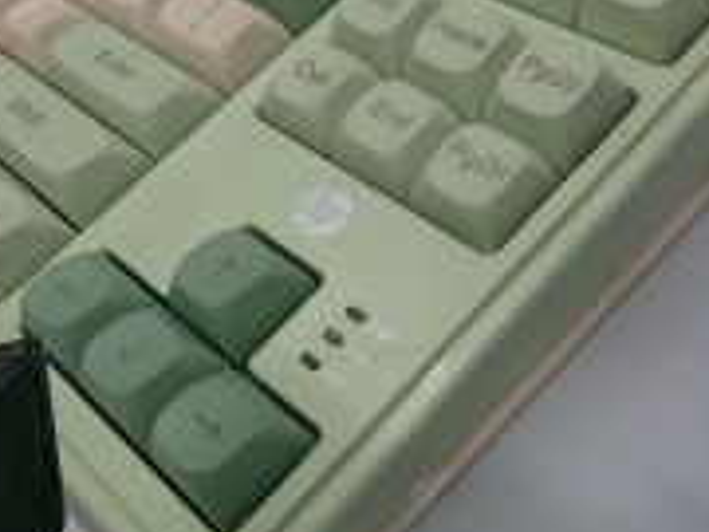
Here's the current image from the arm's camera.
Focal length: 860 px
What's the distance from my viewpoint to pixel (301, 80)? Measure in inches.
~6.1in

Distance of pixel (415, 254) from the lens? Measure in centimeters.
~13.4cm

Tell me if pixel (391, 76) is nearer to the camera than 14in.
yes

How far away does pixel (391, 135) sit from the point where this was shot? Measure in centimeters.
~14.2cm

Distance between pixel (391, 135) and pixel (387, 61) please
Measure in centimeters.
~1.9cm

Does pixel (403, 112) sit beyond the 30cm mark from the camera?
no

